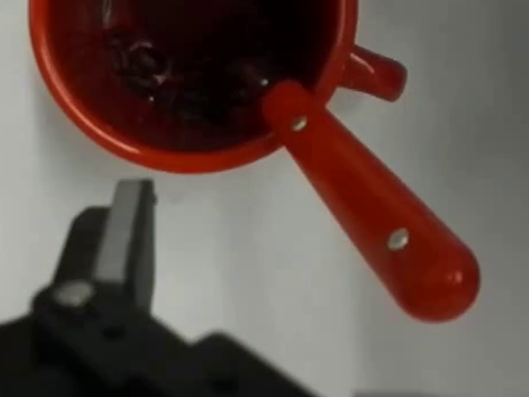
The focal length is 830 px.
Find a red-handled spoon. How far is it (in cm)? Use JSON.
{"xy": [415, 253], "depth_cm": 16.4}
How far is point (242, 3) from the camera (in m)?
0.301
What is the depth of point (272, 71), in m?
0.287
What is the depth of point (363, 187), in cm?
18.3
